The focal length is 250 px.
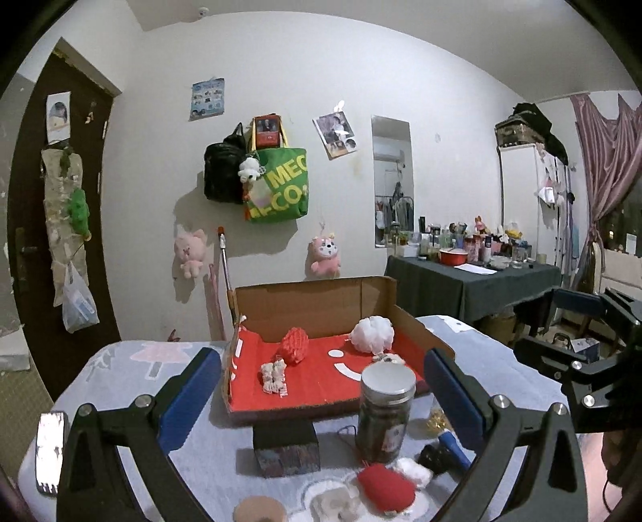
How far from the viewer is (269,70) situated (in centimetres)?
108.6

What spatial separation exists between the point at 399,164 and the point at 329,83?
704mm

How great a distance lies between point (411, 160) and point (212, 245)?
4.457ft

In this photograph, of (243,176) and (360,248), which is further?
(360,248)

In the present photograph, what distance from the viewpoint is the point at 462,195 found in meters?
1.582

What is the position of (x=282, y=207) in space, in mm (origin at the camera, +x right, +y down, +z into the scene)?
(-188, -341, 1142)

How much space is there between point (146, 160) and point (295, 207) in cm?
97.8

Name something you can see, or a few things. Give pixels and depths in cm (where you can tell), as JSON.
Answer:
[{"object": "white mesh pouf", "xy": [373, 329]}, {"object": "cardboard box", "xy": [316, 298], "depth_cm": 54.6}, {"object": "phone", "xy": [49, 453]}, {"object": "small black box", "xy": [287, 449], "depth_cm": 20.5}, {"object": "tape roll", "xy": [259, 510]}]

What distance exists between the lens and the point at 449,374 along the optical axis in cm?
8.4

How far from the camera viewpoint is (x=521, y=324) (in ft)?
4.852

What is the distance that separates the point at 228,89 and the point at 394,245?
143.4cm

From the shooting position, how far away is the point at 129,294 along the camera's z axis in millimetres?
1201

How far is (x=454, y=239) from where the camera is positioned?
146.8cm

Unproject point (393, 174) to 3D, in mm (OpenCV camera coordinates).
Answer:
(454, -661, 1426)

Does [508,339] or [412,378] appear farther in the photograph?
[508,339]

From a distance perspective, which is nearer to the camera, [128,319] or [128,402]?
[128,402]

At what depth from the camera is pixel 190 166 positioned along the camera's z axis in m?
1.139

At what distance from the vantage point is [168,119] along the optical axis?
1021 mm
